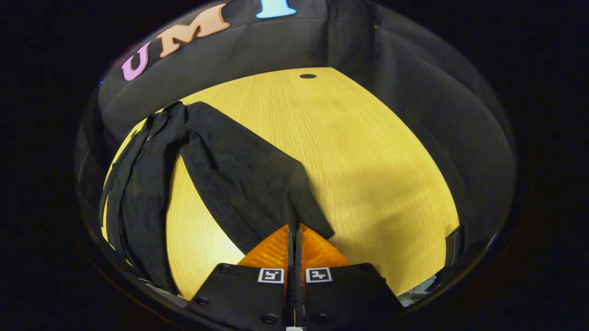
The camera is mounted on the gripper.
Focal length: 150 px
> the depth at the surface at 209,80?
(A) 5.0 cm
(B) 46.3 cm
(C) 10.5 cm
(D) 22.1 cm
(B)
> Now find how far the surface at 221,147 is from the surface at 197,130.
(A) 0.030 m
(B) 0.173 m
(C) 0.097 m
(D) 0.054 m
(C)
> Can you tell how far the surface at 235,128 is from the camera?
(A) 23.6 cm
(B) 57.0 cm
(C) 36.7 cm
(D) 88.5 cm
(A)
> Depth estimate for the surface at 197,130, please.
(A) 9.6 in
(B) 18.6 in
(A)
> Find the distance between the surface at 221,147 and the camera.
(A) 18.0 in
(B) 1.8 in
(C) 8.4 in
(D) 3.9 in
(C)
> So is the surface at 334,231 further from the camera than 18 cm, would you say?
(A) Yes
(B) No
(B)
